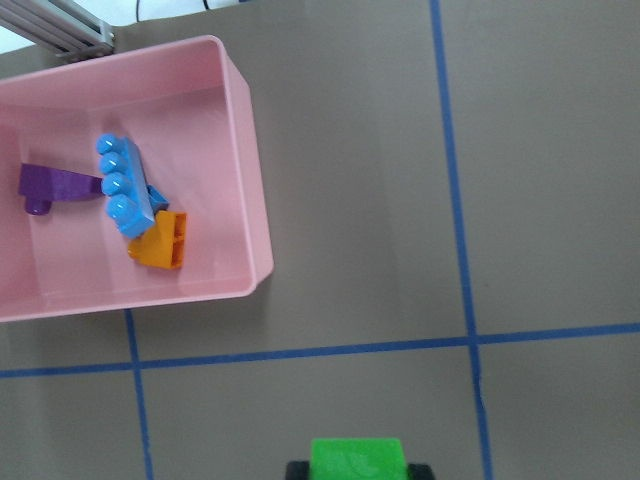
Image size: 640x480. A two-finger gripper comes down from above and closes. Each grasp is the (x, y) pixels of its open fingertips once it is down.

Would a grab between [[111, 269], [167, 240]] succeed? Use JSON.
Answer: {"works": false, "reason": "slips"}

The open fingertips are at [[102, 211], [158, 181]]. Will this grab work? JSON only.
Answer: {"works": true}

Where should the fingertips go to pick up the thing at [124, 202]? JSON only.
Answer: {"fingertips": [[104, 213], [161, 189]]}

